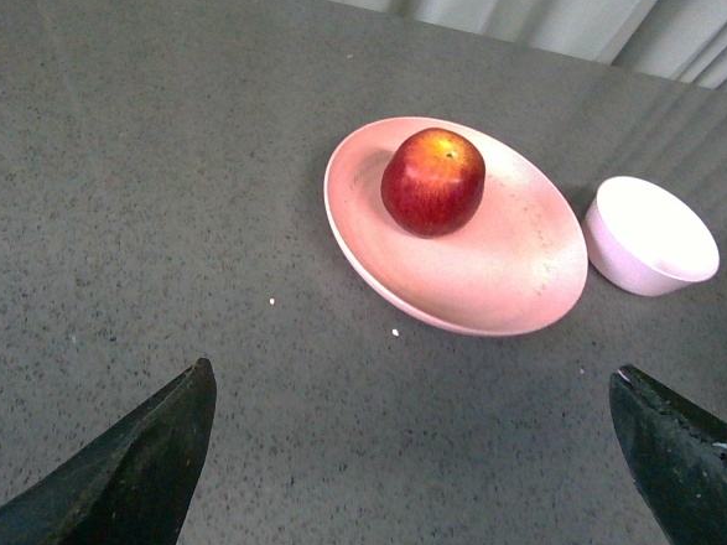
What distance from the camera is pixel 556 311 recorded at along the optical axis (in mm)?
348

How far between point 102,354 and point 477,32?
1.970ft

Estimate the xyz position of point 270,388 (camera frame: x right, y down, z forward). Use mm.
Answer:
(-54, 68, 289)

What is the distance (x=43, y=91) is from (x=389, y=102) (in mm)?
296

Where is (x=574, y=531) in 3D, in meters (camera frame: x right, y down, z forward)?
(0.123, 0.151, 0.284)

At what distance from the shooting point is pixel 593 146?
550mm

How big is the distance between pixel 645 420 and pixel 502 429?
0.779 ft

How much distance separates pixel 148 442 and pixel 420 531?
22.7cm

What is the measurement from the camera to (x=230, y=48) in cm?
47.4

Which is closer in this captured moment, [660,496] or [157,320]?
[660,496]

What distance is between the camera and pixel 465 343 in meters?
0.343

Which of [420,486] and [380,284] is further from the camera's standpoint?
[380,284]

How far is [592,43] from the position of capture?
2.235 ft

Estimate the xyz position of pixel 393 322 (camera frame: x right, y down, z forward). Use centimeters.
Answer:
(2.0, 3.4, 33.9)

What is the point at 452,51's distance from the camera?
593 millimetres

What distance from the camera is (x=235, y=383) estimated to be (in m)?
0.284

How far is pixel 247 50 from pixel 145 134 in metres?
0.159

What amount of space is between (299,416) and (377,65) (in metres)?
0.395

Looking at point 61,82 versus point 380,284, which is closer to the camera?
point 380,284

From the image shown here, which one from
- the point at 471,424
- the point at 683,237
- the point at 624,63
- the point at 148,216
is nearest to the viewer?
the point at 471,424

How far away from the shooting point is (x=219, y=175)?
375 millimetres

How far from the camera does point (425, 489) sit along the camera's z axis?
0.904 ft

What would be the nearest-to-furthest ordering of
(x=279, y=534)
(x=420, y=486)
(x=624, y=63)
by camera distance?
1. (x=279, y=534)
2. (x=420, y=486)
3. (x=624, y=63)
